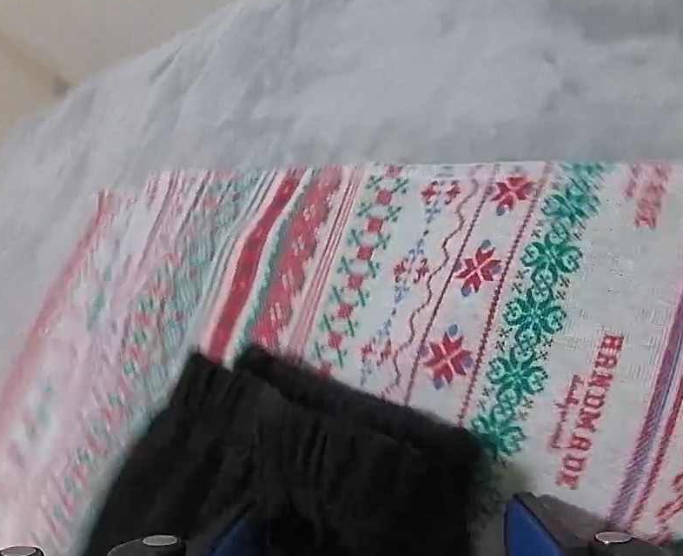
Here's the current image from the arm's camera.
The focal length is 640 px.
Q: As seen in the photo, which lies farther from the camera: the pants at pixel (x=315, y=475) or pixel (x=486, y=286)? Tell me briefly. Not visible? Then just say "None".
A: Pixel (x=486, y=286) lies farther out.
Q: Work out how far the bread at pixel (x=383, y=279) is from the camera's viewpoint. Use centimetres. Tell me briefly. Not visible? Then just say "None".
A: None
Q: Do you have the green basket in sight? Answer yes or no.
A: No.
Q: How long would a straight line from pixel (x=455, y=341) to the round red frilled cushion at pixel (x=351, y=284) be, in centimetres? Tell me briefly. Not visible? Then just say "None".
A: None
